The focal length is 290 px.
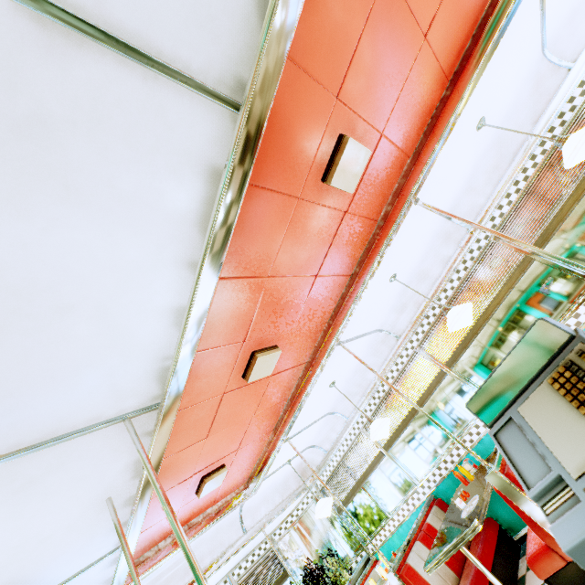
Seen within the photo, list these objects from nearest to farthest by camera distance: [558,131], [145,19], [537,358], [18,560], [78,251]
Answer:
1. [537,358]
2. [145,19]
3. [78,251]
4. [18,560]
5. [558,131]

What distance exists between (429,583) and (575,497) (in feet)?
14.3

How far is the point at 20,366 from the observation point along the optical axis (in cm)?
136

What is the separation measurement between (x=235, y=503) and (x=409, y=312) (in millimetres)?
4086

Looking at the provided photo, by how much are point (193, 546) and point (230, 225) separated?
204 inches

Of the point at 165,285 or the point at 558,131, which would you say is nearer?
the point at 165,285

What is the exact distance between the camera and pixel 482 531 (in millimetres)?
4035

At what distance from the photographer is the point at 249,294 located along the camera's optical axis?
7.75 feet

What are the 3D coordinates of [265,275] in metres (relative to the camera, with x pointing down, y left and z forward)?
(-0.14, 0.22, 2.37)

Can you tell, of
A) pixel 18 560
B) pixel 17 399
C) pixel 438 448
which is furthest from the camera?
pixel 438 448

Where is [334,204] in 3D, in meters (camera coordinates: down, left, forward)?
(-0.74, -0.35, 2.47)

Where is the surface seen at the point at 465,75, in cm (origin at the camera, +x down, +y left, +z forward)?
(-187, -149, 252)

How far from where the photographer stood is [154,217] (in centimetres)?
140

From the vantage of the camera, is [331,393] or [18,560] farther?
[331,393]

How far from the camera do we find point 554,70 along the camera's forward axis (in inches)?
137

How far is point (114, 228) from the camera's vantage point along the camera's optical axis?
1.31 m

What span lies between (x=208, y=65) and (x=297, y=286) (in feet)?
6.04

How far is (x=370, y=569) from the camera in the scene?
5.36 m

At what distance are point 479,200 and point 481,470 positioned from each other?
12.3 ft

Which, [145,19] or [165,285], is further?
[165,285]

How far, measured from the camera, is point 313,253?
267 cm

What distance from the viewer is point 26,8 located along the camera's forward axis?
0.83m

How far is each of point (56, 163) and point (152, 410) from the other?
169 cm
